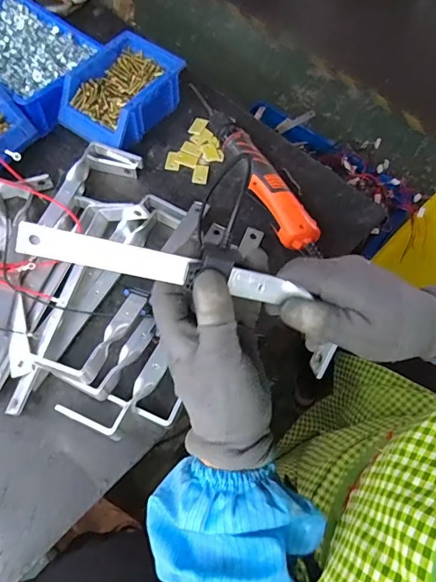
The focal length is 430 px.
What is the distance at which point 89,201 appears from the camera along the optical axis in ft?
1.74

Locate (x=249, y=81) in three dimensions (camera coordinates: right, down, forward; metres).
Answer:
(0.136, -0.898, 1.829)

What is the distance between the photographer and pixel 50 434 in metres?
0.43

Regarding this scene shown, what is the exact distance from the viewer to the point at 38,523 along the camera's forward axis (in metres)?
0.39

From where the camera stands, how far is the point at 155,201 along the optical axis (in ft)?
1.74

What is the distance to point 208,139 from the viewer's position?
0.60 meters

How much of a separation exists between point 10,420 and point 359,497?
329mm

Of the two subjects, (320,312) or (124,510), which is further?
(124,510)

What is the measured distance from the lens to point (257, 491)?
285 millimetres

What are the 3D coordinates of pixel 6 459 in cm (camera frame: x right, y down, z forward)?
(-20.0, 15.9, 41.5)

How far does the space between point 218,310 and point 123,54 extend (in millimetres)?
472

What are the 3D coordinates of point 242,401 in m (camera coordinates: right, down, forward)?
(0.016, 0.073, 0.287)

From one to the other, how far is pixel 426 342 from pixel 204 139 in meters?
0.42

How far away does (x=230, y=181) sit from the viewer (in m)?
0.57

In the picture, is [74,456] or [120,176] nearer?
[74,456]

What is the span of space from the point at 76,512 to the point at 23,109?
0.47 meters

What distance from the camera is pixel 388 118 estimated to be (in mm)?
1671

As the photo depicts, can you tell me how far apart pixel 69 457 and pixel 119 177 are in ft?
1.14

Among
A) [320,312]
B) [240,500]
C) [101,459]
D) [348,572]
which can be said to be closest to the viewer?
[348,572]

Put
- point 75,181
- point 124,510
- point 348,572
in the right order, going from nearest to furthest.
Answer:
point 348,572 → point 75,181 → point 124,510

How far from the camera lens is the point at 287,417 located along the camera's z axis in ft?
3.82

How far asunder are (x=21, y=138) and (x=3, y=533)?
17.57 inches

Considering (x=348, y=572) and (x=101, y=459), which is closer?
(x=348, y=572)
